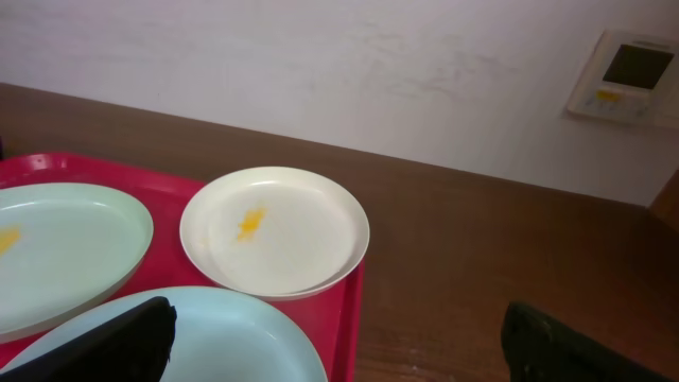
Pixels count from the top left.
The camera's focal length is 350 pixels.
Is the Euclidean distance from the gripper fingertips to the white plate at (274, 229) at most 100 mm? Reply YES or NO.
NO
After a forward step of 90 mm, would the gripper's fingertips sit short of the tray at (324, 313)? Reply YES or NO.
YES
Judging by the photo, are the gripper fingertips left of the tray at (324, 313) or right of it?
right
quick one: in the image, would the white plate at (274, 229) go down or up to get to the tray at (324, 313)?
down
